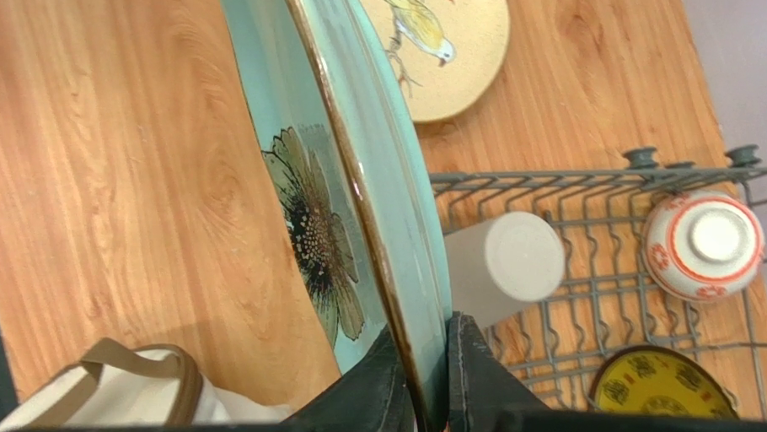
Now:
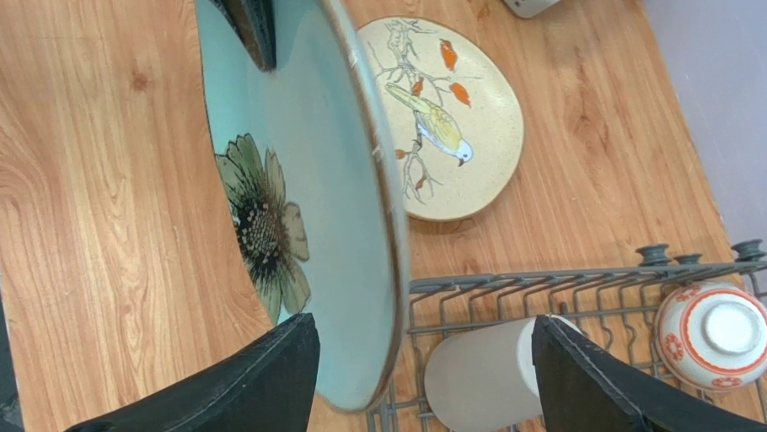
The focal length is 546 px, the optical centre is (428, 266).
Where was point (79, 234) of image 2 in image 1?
[41, 133]
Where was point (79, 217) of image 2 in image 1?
[39, 115]
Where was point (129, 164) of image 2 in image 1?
[89, 59]
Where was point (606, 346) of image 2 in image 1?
[590, 255]
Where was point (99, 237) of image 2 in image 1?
[61, 136]
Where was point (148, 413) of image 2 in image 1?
on the gripper
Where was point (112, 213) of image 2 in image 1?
[74, 111]
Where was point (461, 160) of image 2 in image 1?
[442, 60]
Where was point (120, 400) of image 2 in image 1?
[93, 299]
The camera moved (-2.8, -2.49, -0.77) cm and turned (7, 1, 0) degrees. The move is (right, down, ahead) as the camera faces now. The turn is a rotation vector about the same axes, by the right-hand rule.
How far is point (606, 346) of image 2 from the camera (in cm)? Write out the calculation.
Match in image 1: (590, 255)
Lens distortion: small
With the camera's turn undone = (590, 255) rotated by (-7, -1, 0) degrees = (580, 322)
Parallax in x = 580 − 606 = -26 px
Pixels from centre = 580 − 428 = 152 px
Depth = (focal length × move right − pixels from centre × move ahead) / parallax = (546 × (-2.8) − 152 × (-0.77)) / (-26) = (-1528.8 − (-117.04)) / (-26) = -1411.76 / (-26) = 54.3 cm
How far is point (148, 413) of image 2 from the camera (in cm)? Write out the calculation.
Match in image 1: it moves with the camera, so can't triangulate
Estimated depth ≈ 8.3 cm
